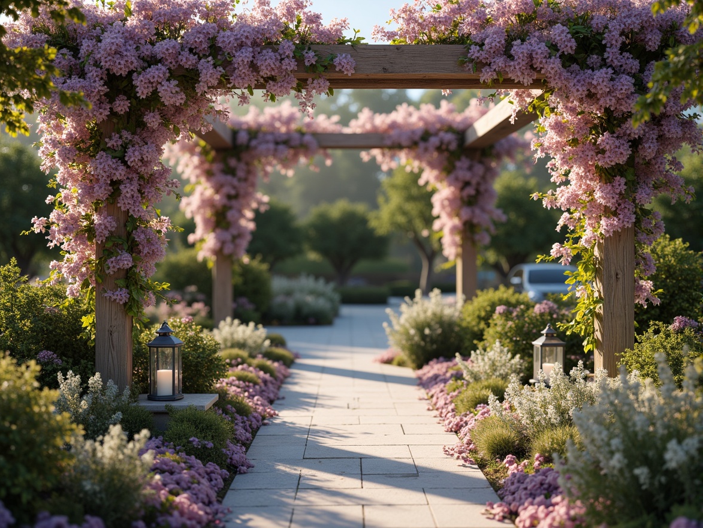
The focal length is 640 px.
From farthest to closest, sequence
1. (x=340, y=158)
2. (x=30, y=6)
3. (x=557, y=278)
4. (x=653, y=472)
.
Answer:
(x=340, y=158)
(x=557, y=278)
(x=30, y=6)
(x=653, y=472)

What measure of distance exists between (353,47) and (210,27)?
1.18 metres

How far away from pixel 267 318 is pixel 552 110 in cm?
1153

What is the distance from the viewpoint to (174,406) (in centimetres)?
508

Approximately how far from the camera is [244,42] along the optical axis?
5133 mm

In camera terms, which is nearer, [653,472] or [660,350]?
[653,472]

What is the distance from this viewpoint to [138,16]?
16.9ft

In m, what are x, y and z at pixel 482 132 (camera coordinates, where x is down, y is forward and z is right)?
(-1.83, 8.93, 1.82)

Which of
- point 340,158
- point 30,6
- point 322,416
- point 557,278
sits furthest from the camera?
point 340,158

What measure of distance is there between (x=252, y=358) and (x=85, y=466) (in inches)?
218

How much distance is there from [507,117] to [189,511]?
18.1 feet

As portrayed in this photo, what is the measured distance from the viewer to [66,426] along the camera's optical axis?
126 inches

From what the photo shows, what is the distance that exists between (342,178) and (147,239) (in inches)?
1857

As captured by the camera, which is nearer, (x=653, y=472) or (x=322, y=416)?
(x=653, y=472)

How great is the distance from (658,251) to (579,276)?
177cm

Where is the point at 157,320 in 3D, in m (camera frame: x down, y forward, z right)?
(1.13, 12.85, -3.90)

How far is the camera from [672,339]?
199 inches

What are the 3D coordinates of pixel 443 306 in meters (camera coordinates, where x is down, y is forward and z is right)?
(0.61, 9.30, 1.33)

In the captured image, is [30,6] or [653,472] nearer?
[653,472]

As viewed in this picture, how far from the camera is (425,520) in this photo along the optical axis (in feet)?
11.9

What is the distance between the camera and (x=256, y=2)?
5297 mm

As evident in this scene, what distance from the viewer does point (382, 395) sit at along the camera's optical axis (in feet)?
24.4

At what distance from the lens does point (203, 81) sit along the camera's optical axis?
5.12 m
